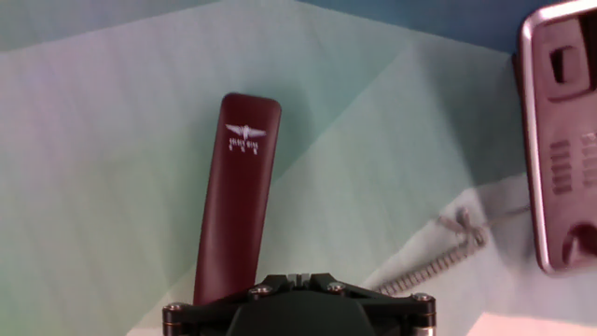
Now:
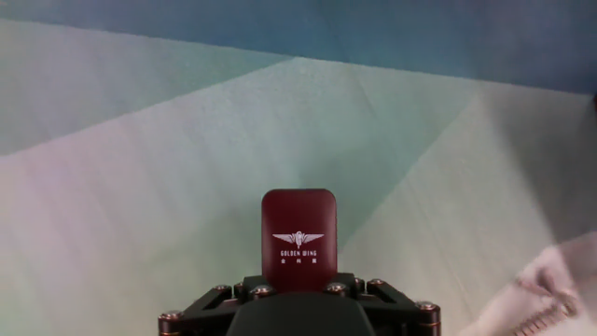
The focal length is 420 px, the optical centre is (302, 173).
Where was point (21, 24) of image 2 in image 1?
out of view
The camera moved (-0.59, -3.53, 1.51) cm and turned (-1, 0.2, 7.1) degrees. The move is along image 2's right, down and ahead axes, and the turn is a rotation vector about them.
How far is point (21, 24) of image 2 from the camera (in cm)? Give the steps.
Same point in image 1: out of view, so can't triangulate
Depth by eye ≈ 31.2 cm
